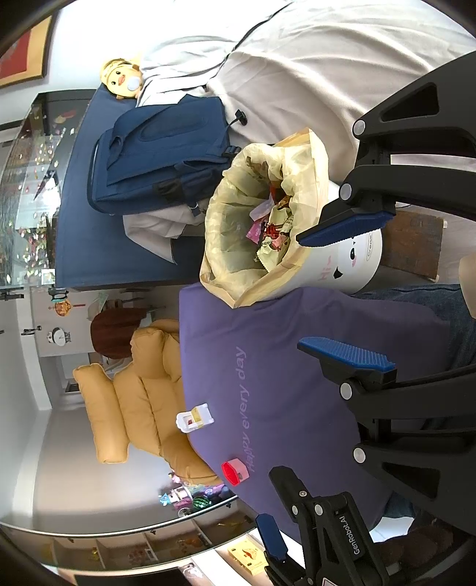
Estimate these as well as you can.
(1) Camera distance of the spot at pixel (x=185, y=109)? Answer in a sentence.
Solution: The camera's distance to the spot at pixel (x=185, y=109) comes out to 0.409 metres.
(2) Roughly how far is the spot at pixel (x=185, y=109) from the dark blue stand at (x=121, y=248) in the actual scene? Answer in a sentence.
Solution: The distance from the spot at pixel (x=185, y=109) to the dark blue stand at (x=121, y=248) is 0.510 metres.
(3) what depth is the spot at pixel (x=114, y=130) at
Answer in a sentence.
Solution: Looking through the camera, the spot at pixel (x=114, y=130) is about 0.381 metres away.
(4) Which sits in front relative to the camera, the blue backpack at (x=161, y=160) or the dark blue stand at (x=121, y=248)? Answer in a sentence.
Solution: Measured from the camera, the closer of the blue backpack at (x=161, y=160) and the dark blue stand at (x=121, y=248) is the blue backpack.
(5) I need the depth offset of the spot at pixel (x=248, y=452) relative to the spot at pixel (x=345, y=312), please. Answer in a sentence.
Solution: The depth gap between the spot at pixel (x=345, y=312) and the farther spot at pixel (x=248, y=452) is 0.152 metres.
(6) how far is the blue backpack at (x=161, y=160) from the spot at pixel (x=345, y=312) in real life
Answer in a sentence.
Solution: The 3D distance between the spot at pixel (x=345, y=312) and the blue backpack at (x=161, y=160) comes to 0.448 metres.
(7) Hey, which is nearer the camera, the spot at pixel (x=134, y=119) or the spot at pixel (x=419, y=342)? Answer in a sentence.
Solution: Between the spot at pixel (x=419, y=342) and the spot at pixel (x=134, y=119), the nearer to the camera turns out to be the spot at pixel (x=419, y=342).
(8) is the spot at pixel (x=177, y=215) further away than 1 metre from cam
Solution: No.
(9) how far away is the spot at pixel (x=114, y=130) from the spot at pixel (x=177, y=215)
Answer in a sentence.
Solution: Measured point to point, the spot at pixel (x=177, y=215) and the spot at pixel (x=114, y=130) are 0.300 metres apart.
